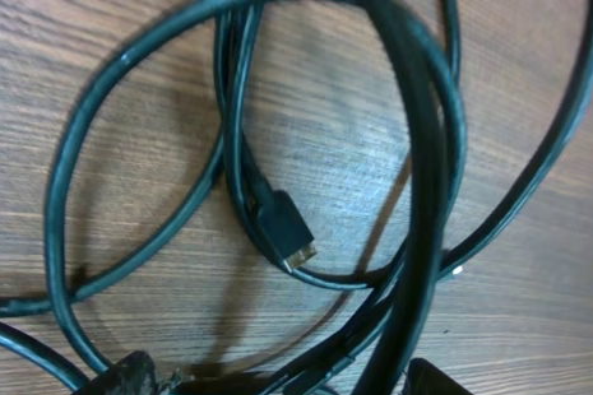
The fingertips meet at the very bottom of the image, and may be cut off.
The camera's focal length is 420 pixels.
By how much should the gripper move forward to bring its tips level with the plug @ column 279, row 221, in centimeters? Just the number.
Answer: 6.6
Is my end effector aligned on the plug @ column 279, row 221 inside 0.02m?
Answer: Yes
